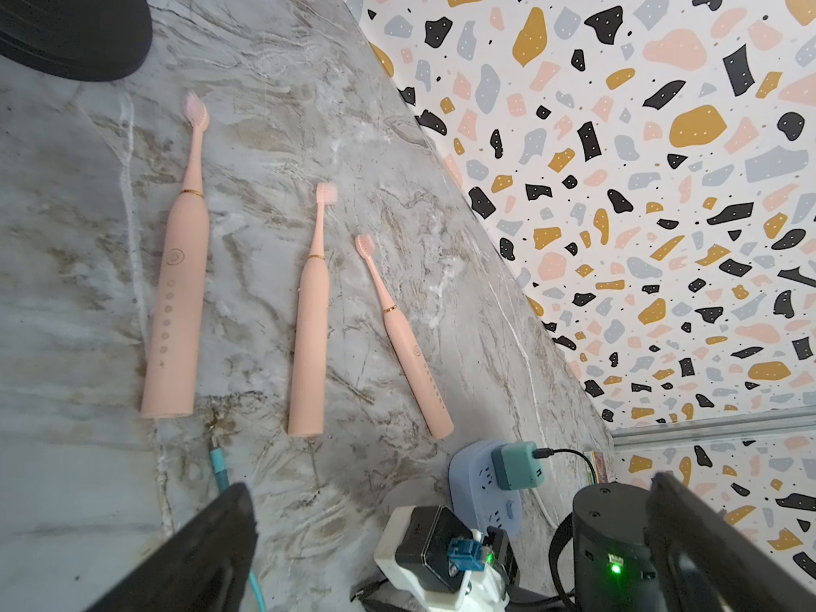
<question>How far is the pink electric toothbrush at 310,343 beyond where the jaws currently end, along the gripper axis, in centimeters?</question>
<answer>18</answer>
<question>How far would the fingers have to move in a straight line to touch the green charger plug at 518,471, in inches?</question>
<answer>14</answer>
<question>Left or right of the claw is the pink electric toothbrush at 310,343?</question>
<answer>left</answer>
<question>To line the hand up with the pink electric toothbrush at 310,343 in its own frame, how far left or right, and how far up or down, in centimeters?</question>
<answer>left: 10 and down: 9</answer>
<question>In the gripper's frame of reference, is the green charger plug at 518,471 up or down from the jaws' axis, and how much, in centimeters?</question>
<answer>down: 27</answer>
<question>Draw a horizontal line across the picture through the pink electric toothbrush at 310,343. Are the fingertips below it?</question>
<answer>yes</answer>
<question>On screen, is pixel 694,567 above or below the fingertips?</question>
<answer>below</answer>
